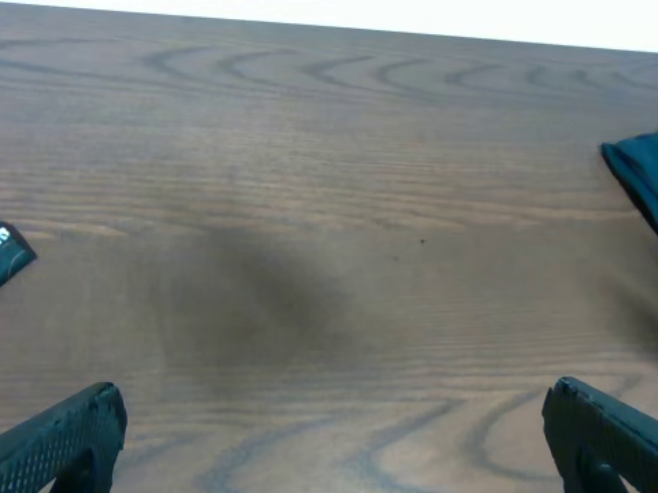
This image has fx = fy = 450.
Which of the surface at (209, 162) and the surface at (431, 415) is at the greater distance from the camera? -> the surface at (209, 162)
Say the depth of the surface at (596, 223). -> approx. 20.6 in
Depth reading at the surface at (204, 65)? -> approx. 21.8 in
